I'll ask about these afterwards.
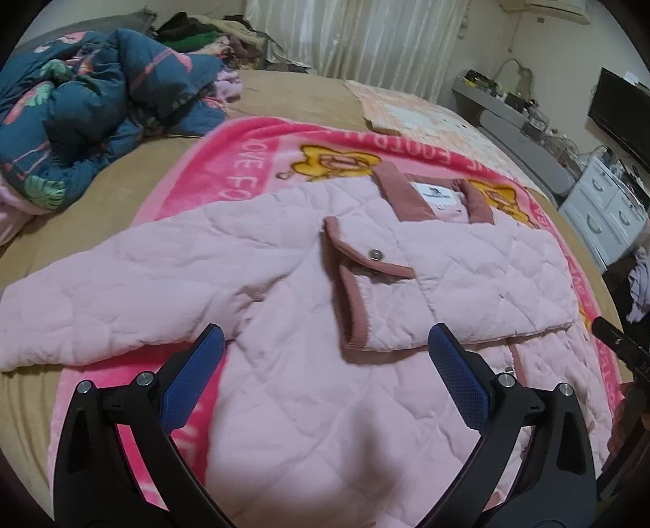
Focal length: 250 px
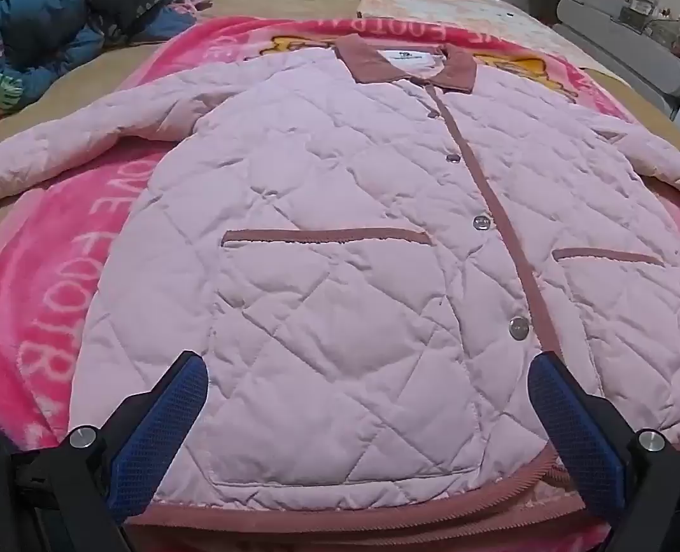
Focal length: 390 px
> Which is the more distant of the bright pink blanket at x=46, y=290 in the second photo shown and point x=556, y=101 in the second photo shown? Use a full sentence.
Seen from the camera, of the bright pink blanket at x=46, y=290 in the second photo shown and point x=556, y=101 in the second photo shown the further one is point x=556, y=101 in the second photo shown.
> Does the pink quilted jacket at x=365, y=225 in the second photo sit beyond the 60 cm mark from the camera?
nope
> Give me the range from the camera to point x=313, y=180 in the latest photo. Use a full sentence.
The image puts point x=313, y=180 in the latest photo at a depth of 31.6 cm.
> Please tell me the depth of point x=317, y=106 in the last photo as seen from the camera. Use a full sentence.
The scene depth at point x=317, y=106 in the last photo is 41.5 cm.
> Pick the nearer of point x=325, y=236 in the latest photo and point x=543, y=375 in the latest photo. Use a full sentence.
Comparing point x=325, y=236 in the latest photo with point x=543, y=375 in the latest photo, the nearer to the camera is point x=543, y=375 in the latest photo.
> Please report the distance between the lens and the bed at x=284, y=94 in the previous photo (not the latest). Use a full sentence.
The z-distance from the camera to the bed at x=284, y=94 in the previous photo (not the latest) is 80.4 cm.
